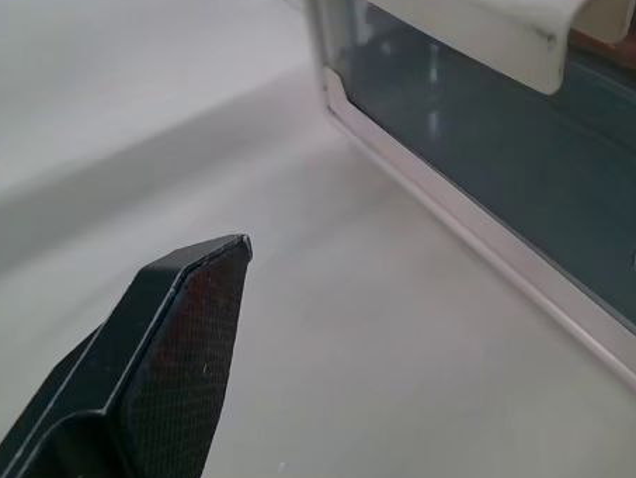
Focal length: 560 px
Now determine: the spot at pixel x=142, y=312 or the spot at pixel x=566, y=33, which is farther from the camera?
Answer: The spot at pixel x=566, y=33 is deeper.
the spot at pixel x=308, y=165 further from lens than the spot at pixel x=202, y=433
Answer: yes
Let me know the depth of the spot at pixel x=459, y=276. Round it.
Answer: It's roughly 27 cm from the lens.
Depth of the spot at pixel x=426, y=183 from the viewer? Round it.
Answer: The spot at pixel x=426, y=183 sits about 28 cm away.
